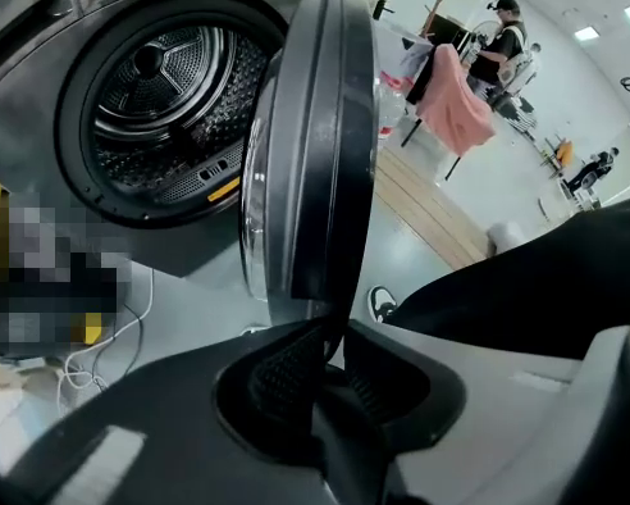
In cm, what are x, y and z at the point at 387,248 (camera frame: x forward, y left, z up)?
(75.0, -29.2, 1.5)

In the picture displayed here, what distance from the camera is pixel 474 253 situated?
3.340 ft

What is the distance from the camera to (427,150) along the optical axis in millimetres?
1386

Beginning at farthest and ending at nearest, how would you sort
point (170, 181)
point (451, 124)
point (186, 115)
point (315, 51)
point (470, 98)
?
point (451, 124), point (470, 98), point (186, 115), point (170, 181), point (315, 51)

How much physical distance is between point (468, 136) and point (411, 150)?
46.9 cm

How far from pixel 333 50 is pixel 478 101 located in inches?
66.39

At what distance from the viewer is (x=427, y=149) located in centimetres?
138.9

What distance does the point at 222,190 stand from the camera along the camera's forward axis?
16.46 inches

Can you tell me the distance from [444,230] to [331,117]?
4.071 ft

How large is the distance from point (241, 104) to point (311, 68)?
2.362 ft

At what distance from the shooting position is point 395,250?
0.75 m

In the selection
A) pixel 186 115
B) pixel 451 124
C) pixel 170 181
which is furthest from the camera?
pixel 451 124

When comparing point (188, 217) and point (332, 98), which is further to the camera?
point (188, 217)

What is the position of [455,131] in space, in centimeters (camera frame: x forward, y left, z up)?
(106.9, -105.7, 90.0)

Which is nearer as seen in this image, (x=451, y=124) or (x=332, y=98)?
(x=332, y=98)

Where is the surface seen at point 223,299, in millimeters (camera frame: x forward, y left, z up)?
(637, 313, -164)

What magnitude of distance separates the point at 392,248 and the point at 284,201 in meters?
0.75

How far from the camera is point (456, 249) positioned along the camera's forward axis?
39.01 inches

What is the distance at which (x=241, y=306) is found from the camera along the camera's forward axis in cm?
64.1

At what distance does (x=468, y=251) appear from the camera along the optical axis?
39.72 inches

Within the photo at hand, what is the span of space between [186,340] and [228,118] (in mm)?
782

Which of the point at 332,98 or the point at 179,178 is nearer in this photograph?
the point at 332,98

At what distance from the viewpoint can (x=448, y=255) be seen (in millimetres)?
958
